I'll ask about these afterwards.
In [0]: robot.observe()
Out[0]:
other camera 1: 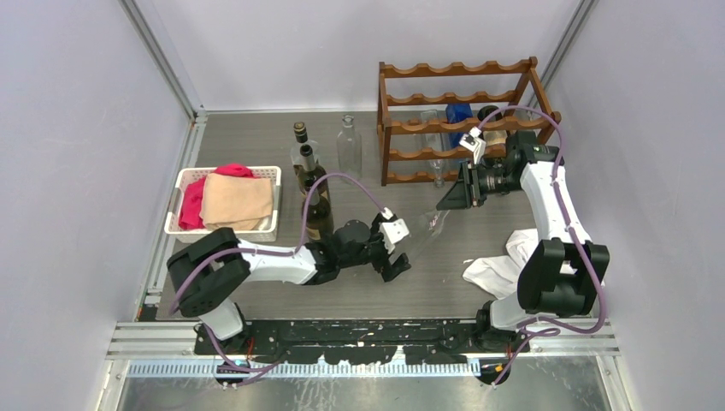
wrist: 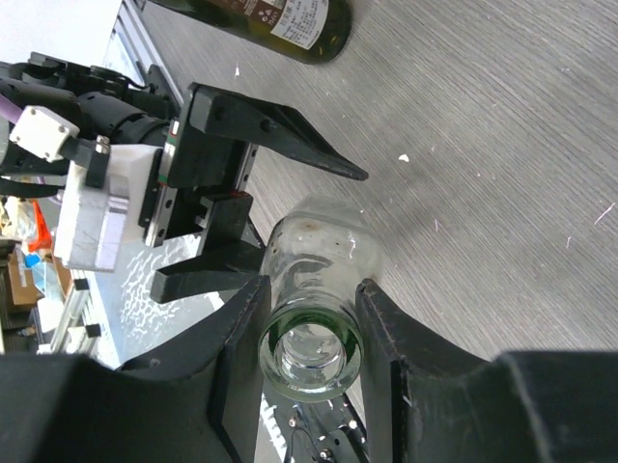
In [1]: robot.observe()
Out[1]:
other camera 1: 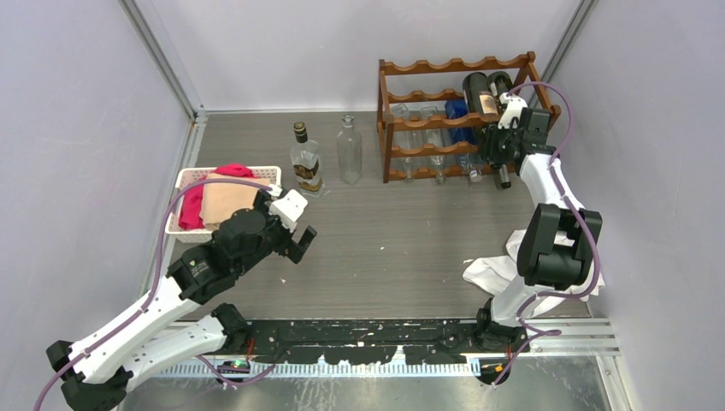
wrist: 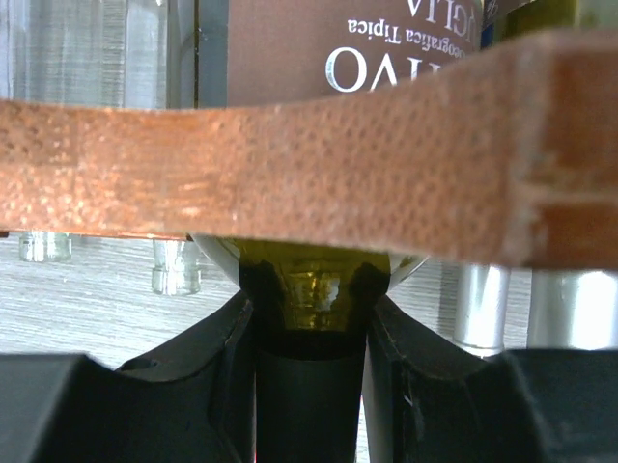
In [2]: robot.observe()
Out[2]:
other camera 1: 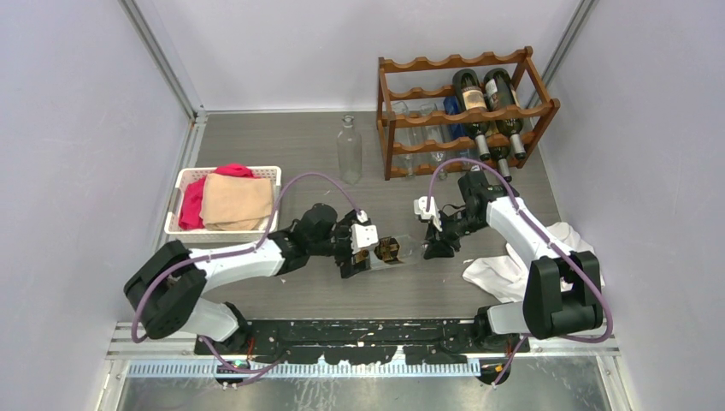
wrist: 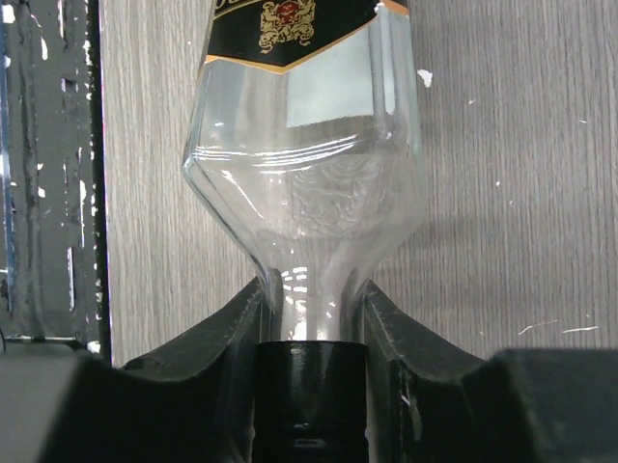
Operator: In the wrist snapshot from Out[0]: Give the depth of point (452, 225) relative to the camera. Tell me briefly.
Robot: The distance from the camera to point (452, 225) is 32.3 cm.
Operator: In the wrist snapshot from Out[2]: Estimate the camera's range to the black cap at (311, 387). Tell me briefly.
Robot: The depth of the black cap at (311, 387) is 10.3 cm.
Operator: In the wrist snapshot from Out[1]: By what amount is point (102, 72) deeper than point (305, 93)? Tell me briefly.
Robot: How much farther point (102, 72) is than point (305, 93) from the camera: 23.0 cm.
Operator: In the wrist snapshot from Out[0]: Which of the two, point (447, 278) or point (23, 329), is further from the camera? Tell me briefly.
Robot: Of point (447, 278) and point (23, 329), the one with the larger depth is point (23, 329).
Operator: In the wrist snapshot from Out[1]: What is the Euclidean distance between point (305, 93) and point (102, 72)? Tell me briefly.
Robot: The real-world distance between point (305, 93) and point (102, 72) is approximately 28.9 cm.
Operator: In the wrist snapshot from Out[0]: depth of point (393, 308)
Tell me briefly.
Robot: Along the camera's viewing axis, point (393, 308) is 11.2 cm out.
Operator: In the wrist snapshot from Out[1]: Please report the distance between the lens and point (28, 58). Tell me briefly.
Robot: The z-distance from the camera to point (28, 58) is 32.3 cm.
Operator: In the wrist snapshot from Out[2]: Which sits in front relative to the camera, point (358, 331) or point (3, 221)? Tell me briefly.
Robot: Weighing point (358, 331) against point (3, 221) for camera distance, the nearer is point (358, 331).
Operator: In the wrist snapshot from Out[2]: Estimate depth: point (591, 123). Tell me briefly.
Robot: The distance between the lens and point (591, 123) is 20.6 cm.
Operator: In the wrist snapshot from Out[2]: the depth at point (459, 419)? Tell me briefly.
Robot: Point (459, 419) has a depth from the camera of 4.9 cm.
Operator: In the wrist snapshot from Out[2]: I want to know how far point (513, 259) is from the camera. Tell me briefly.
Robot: Point (513, 259) sits 21.4 cm from the camera.
